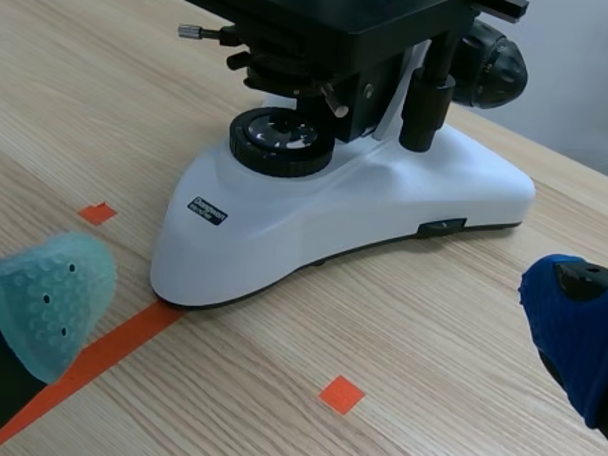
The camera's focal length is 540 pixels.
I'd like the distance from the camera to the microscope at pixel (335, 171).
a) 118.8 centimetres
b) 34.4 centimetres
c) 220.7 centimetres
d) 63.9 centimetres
b) 34.4 centimetres
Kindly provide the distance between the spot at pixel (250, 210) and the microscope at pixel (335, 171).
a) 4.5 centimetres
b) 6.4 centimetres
b) 6.4 centimetres
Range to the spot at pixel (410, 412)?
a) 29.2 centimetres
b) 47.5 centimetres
a) 29.2 centimetres
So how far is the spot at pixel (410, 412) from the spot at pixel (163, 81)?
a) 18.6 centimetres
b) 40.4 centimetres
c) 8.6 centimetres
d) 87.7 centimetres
b) 40.4 centimetres
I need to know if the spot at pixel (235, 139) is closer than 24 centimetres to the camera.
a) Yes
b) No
b) No
